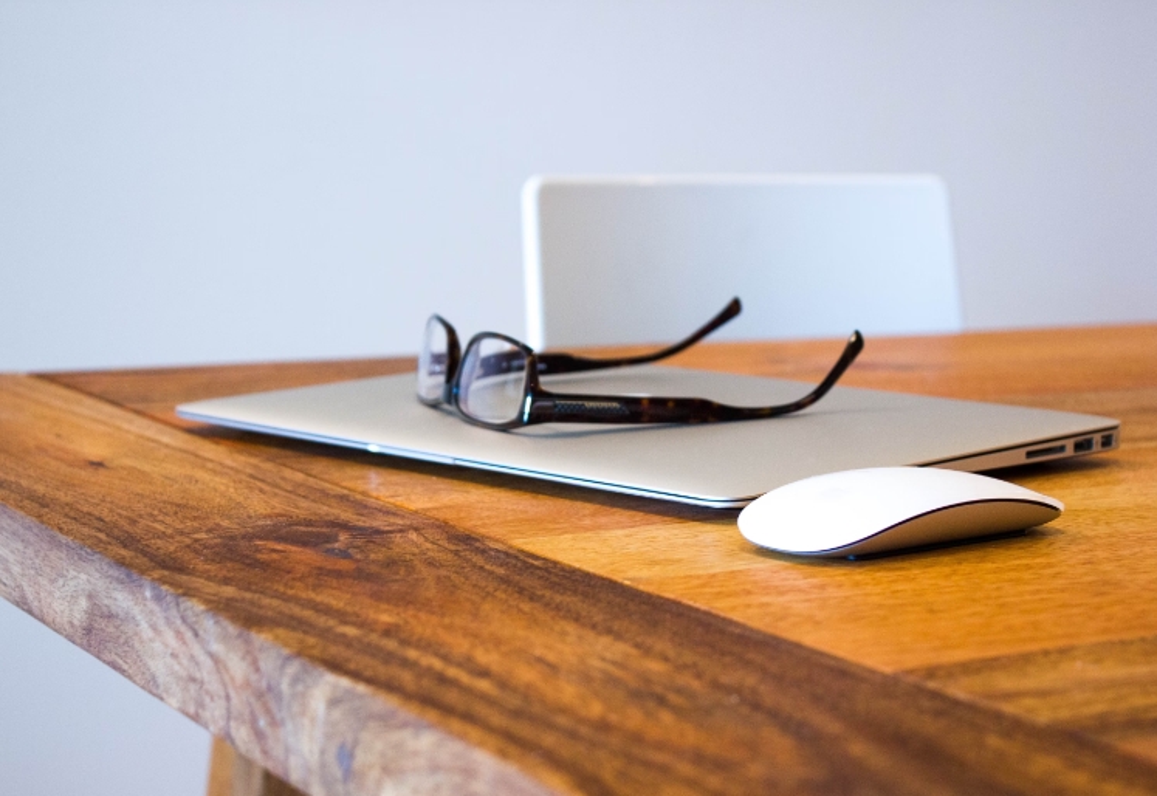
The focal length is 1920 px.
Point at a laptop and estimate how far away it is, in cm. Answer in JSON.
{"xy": [672, 451], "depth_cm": 64.6}
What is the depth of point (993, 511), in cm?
55.7
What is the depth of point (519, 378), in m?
0.687
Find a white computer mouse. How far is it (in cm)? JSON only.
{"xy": [888, 511], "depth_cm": 54.3}
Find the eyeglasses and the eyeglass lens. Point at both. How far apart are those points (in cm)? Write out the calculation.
Eyeglasses: at (527, 401), depth ≈ 67.4 cm
Eyeglass lens: at (493, 381), depth ≈ 70.7 cm
Gap across the image ≈ 1.5 cm
Depth gap = 70.7 - 67.4 = 3.3 cm
Distance = √(gap across the image² + depth gap²) = √(1.5² + 3.3²) = 3.6 cm
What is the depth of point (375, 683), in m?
0.457
